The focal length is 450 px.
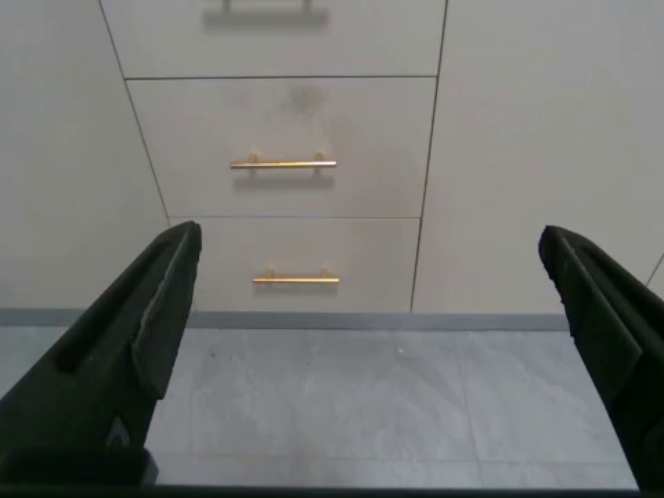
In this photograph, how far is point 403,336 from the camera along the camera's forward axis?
906mm

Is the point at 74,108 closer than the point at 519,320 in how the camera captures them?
Yes

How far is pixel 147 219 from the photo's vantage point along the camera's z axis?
2.578ft

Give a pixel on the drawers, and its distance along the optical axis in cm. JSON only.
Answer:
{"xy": [288, 145], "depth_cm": 67.9}

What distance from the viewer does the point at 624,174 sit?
696 millimetres

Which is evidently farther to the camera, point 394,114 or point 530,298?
point 530,298

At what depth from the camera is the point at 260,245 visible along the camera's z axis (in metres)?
0.819

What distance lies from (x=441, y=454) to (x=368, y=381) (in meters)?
0.180

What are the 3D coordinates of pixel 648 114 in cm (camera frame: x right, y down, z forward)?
(45.4, -19.4, 62.9)

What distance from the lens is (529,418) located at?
30.89 inches

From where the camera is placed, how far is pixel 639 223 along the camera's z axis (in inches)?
29.85

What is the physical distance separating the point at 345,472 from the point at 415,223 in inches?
17.12

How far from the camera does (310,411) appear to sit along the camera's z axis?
0.818 m

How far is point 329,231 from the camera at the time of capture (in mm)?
791

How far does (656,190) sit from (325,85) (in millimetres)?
561

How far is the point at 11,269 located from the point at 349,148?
2.370ft

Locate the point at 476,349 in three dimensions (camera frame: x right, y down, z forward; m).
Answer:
(0.284, 0.198, 0.876)
